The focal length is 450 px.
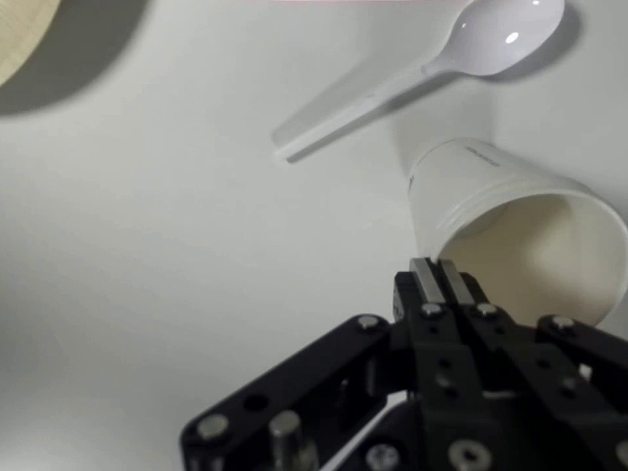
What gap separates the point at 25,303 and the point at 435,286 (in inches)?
12.22

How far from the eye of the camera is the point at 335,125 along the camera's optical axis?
9.94 inches

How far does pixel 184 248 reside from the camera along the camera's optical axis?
0.979 ft

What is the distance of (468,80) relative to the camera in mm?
238

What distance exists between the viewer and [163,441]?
365mm

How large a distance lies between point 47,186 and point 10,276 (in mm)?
78

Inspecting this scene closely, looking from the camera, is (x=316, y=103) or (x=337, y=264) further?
(x=337, y=264)

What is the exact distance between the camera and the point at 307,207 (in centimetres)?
27.6

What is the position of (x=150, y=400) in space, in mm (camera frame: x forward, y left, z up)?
(351, 124, -126)

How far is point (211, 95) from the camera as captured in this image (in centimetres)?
26.0

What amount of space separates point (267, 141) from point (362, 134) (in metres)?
0.056

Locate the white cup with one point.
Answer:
(522, 243)

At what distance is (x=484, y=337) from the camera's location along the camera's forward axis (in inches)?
4.35

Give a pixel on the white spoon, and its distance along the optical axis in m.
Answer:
(475, 48), 0.221 m

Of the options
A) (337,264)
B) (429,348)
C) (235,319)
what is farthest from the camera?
(235,319)

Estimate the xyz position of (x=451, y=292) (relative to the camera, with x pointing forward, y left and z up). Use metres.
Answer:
(0.139, -0.044, -0.018)

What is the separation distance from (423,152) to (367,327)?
165 mm

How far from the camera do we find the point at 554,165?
0.248 m

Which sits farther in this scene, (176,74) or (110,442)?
(110,442)
